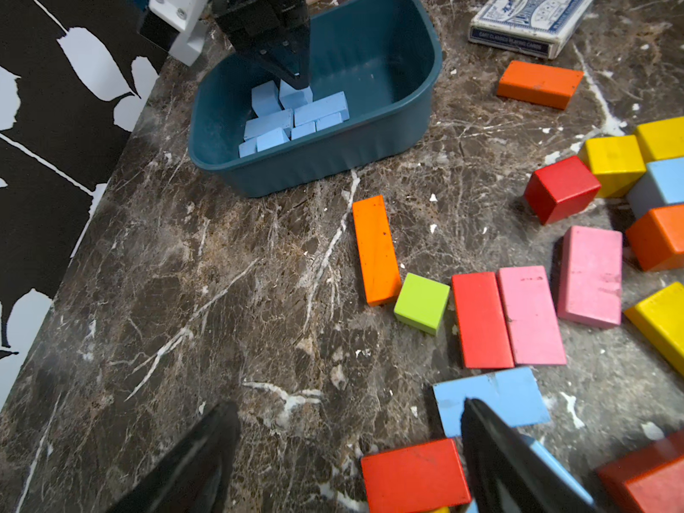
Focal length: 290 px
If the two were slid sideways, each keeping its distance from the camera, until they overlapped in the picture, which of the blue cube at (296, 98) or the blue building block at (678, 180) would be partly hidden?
the blue cube
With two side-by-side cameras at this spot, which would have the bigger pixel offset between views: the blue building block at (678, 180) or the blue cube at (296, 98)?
the blue building block
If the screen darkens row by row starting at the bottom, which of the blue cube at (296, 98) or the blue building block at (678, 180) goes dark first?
the blue building block
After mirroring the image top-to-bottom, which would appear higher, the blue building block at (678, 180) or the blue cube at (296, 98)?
the blue building block
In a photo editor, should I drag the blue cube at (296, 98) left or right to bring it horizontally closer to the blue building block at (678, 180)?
right
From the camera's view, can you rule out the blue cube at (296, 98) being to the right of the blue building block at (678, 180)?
yes
